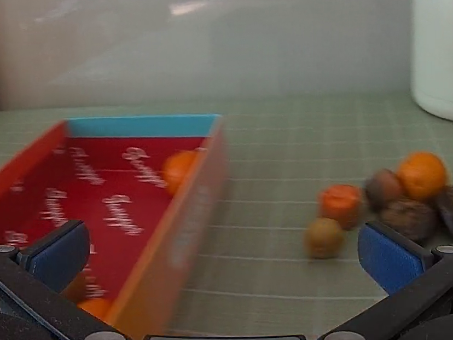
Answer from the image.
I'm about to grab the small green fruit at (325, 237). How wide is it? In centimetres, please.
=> Best guess: 2.6 centimetres.
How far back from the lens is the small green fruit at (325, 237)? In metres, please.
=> Maybe 0.246 metres.
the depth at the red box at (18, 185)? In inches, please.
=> Roughly 12.7 inches from the viewpoint.
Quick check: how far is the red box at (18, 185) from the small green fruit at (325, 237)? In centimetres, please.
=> Estimated: 25.6 centimetres.
